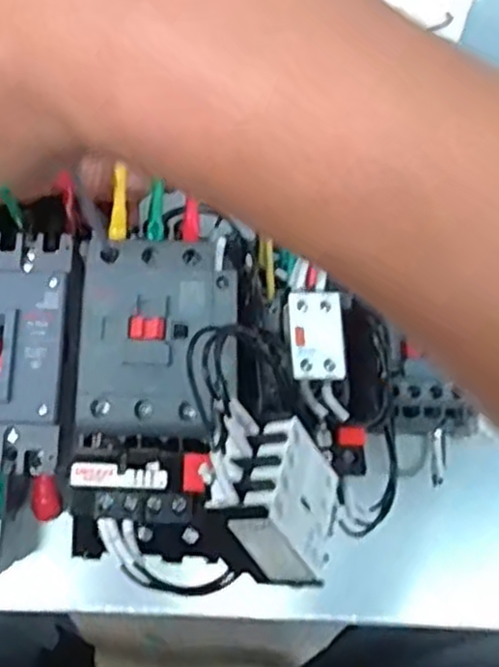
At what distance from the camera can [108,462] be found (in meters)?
0.32

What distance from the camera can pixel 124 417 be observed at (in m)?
0.34

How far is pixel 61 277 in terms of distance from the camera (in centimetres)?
39.2

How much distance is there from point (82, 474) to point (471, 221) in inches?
9.39

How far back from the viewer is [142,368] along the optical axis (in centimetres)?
34.0

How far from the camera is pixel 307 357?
34.6cm

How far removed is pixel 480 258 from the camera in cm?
11.7

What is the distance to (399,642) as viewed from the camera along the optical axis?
21.32 inches

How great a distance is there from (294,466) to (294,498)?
12mm

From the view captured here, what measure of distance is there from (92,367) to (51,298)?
0.220ft

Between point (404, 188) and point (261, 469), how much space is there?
192 millimetres

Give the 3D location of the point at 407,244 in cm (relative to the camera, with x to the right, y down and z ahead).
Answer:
(2.4, -1.4, 11.6)

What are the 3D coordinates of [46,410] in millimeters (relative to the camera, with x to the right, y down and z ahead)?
(-106, 39, 377)

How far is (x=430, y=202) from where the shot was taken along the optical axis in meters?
0.11

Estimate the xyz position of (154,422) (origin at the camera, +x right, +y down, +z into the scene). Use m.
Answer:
(-0.044, 0.040, 0.341)

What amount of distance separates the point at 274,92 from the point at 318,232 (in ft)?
0.08

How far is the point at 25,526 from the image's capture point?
0.42m
